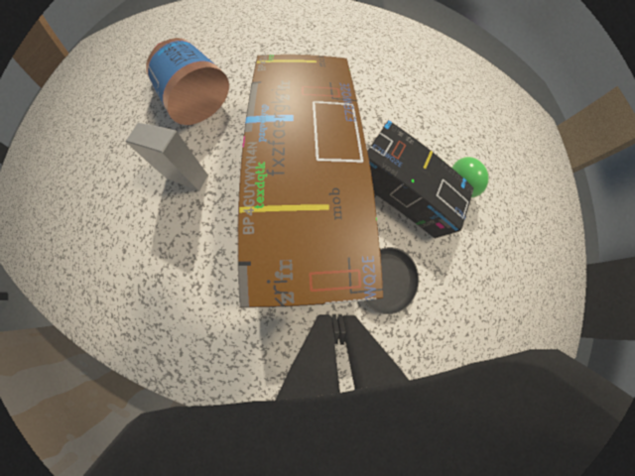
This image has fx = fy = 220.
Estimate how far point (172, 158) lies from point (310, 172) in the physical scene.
9.1 centimeters
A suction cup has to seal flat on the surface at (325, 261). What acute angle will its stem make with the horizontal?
90°
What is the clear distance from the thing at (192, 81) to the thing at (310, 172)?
3.3 centimeters
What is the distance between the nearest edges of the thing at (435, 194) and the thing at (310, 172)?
0.8 centimeters
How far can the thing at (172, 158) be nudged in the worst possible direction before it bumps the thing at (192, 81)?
3.2 centimeters
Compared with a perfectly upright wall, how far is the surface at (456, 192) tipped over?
90°
